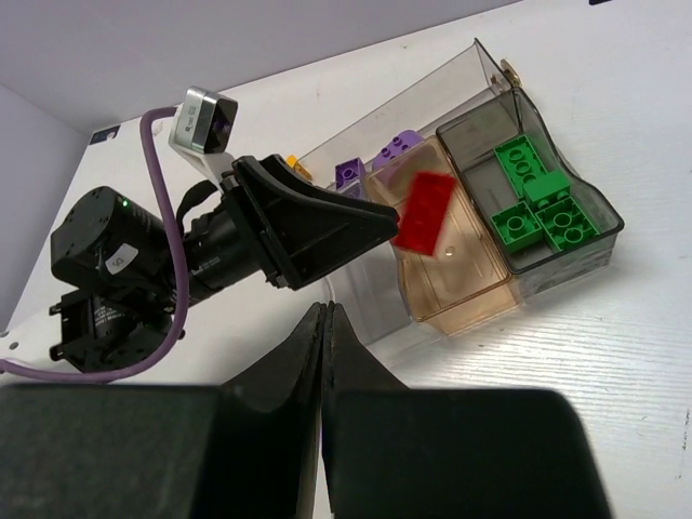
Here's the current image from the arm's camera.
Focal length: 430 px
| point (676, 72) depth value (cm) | 36 |
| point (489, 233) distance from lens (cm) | 33 |
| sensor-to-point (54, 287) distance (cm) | 78 |
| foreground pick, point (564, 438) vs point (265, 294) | point (564, 438) |
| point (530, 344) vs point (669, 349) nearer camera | point (669, 349) |
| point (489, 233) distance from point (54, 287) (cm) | 80 |
